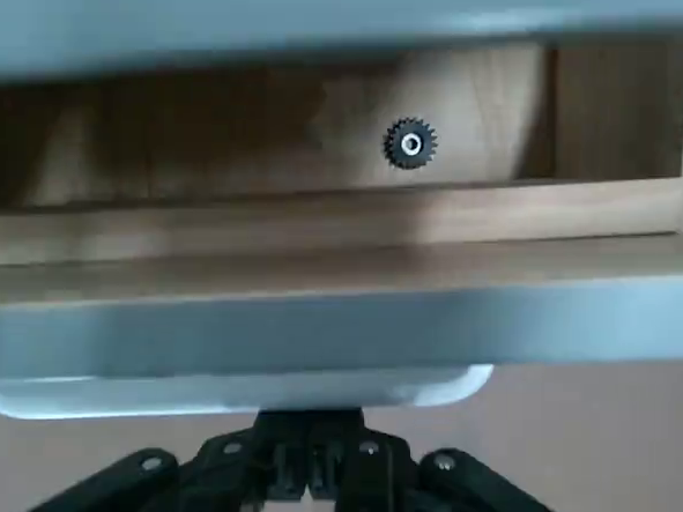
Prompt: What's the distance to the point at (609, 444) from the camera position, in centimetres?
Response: The point at (609, 444) sits about 41.0 centimetres away.

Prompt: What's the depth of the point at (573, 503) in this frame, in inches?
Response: I'd estimate 16.6 inches.

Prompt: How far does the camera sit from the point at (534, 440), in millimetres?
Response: Approximately 413 millimetres.

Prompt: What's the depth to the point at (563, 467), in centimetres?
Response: The point at (563, 467) sits about 41.6 centimetres away.

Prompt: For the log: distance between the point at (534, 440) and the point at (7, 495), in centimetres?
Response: About 52.7 centimetres, straight-line.

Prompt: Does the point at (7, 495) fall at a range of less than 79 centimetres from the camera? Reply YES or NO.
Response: YES

